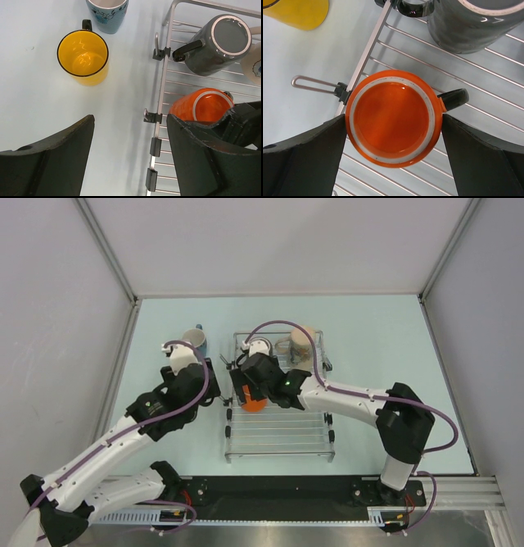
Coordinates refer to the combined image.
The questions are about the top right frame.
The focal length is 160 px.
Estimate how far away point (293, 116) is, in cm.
28.5
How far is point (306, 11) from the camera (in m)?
0.221
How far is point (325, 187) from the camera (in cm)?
10.4
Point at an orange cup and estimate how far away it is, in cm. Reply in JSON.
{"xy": [393, 118], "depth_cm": 13.4}
